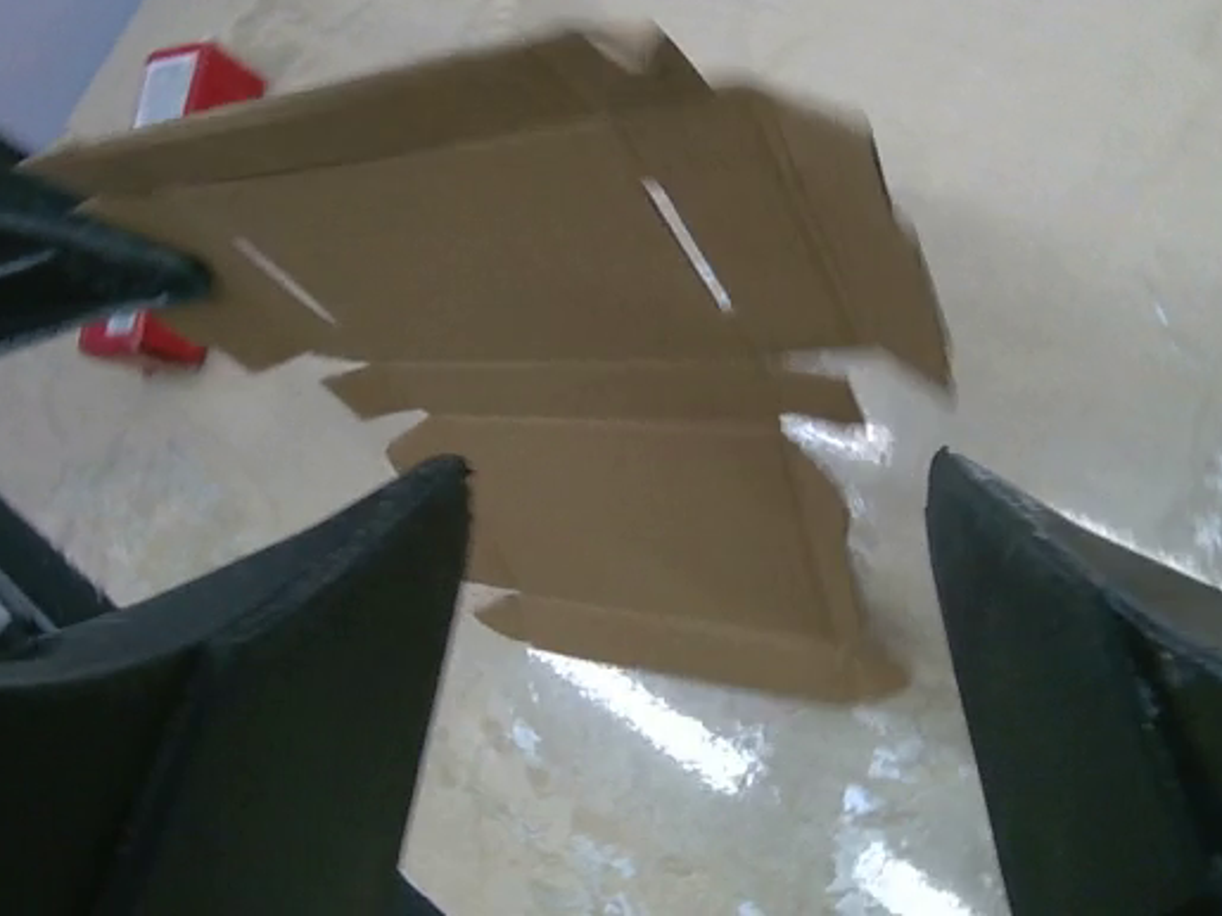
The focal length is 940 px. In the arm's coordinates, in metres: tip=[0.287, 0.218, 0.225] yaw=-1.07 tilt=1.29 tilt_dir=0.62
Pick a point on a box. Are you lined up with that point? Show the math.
Box: pixel (570, 245)
Spot straight below the gripper: (928, 620)
Error right in the picture ≈ -0.038 m
Error up in the picture ≈ 0.061 m
Picture right, in the arm's axes = (cos(yaw), sin(yaw)) = (cos(-1.07), sin(-1.07)) = (0.480, -0.877)
Picture up, in the arm's axes = (-sin(yaw), cos(yaw)) = (0.877, 0.480)
Move = error right · picture right + error up · picture up = -0.038 · (0.480, -0.877) + 0.061 · (0.877, 0.480) = (0.035, 0.063) m
Goal = tip + move = (0.287, 0.218) + (0.035, 0.063) = (0.322, 0.281) m
Length of the move = √(0.035² + 0.063²) = 0.072 m
Lined up (within 0.02 m)? 0.072 ≥ 0.02, so no
